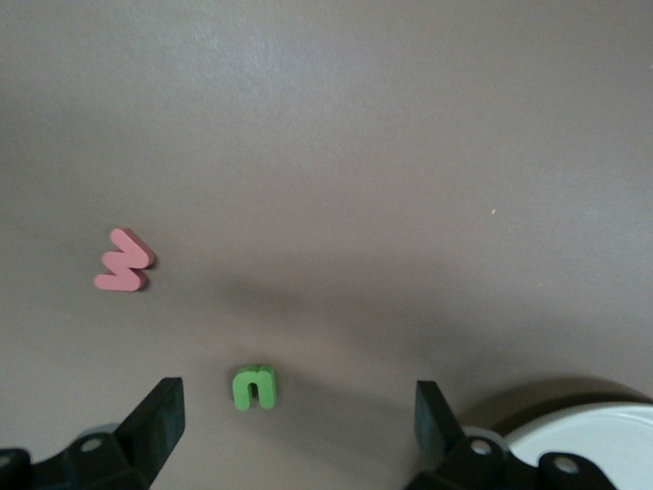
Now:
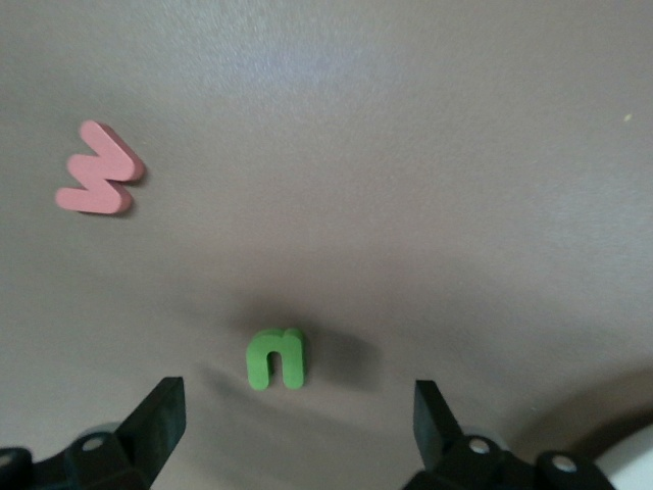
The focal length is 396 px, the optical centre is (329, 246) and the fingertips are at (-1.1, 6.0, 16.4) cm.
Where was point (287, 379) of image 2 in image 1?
[262, 401]
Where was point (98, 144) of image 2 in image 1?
[123, 244]
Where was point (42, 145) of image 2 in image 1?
[83, 245]
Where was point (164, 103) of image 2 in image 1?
[168, 211]
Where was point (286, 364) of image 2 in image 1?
[261, 391]
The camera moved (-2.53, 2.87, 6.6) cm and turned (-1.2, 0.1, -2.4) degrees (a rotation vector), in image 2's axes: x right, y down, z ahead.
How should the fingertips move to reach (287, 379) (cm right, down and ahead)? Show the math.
In image 1: (262, 401)
Lens distortion: small
Without the rotation = (262, 401) rotated by (1.2, -0.1, 2.4) degrees = (256, 389)
Parallax in x = 256 - 287 = -31 px
Pixels from centre = 256 - 329 = -73 px
Depth = (focal length * move right - pixels from centre * move ahead) / parallax = (396 * (-2.53) - (-73) * 6.6) / (-31) = (-1001.88 - (-481.8)) / (-31) = -520.08 / (-31) = 16.8 cm
Right of the camera = (x - centre x) * depth / focal length = (287 - 329) * 16.8 / 396 = -1.8 cm
Down from the camera = (y - centre y) * depth / focal length = (379 - 246) * 16.8 / 396 = 5.6 cm
From the fingertips = (right, down, depth) - fingertips = (-1.8, 5.6, 16.8) - (-1.1, 6.0, 16.4) = (-0.7, -0.4, 0.4) cm
If I closed now, would that point be between the fingertips? yes
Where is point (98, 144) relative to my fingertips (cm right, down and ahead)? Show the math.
In image 1: (123, 244)
Lens distortion: small
Without the rotation = (123, 244) rotated by (1.2, -0.1, 2.4) degrees = (122, 227)
Parallax in y = 227 - 144 = 83 px
Pixels from centre = 227 - 246 = -19 px
Depth = (focal length * move down - pixels from centre * move ahead) / parallax = (396 * 2.87 - (-19) * 6.6) / 83 = (1136.52 - (-125.4)) / 83 = 1261.92 / 83 = 15.2 cm
Right of the camera: about -9.0 cm
Down from the camera: about -4.0 cm
From the fingertips = (right, down, depth) - fingertips = (-9.0, -4.0, 15.2) - (-1.1, 6.0, 16.4) = (-7.9, -10.0, -1.2) cm
If I closed now, would that point be between the fingertips? no
